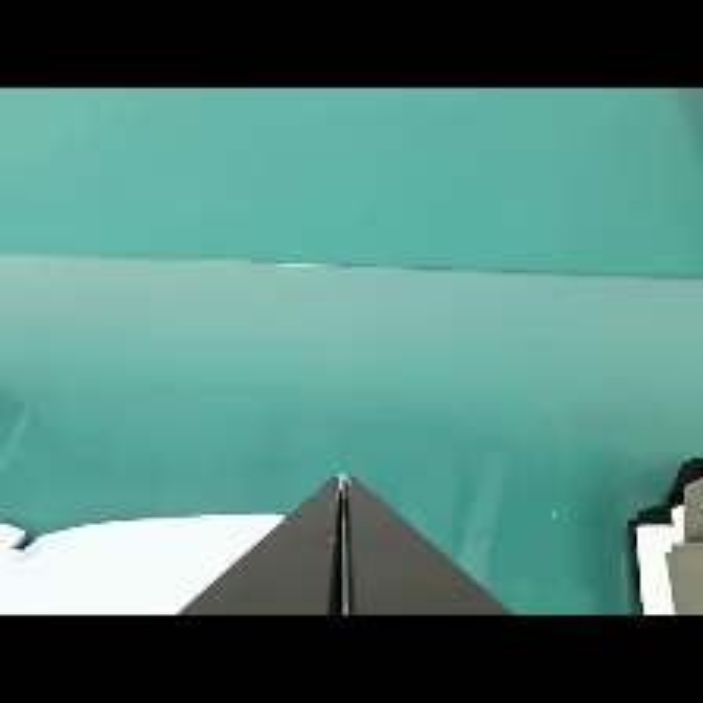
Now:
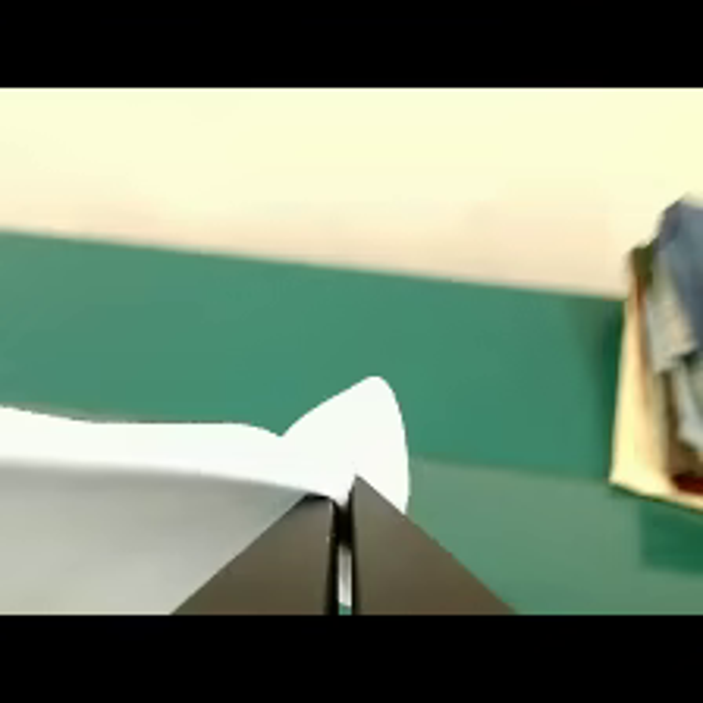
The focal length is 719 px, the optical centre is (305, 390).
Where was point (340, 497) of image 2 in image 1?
moved
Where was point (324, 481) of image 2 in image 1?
moved
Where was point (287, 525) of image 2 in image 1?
on the gripper
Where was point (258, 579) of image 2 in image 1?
on the gripper
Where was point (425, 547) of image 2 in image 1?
on the gripper
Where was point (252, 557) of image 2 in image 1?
on the gripper
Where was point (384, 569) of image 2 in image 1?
on the gripper
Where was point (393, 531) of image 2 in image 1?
on the gripper
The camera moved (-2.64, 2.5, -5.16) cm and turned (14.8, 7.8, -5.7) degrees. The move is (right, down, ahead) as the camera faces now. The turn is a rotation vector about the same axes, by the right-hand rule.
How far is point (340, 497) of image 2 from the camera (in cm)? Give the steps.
In image 1: it moved, so can't triangulate
Depth: about 15.3 cm
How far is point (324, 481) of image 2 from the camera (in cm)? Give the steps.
In image 1: it moved, so can't triangulate
Depth: about 14.9 cm
